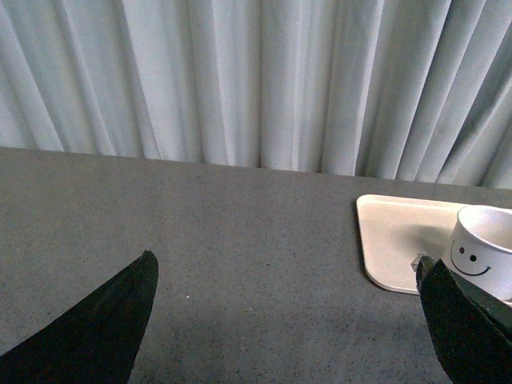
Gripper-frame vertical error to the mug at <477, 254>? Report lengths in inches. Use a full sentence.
The up/down offset of the mug at <477, 254> from the tool axis, in the tool frame, is 6.7 inches down.

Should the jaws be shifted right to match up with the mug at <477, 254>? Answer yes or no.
yes

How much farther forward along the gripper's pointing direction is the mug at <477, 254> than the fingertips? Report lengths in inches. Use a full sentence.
Ignoring sideways offset, the mug at <477, 254> is ahead of the fingertips along the approach axis by 8.0 inches.

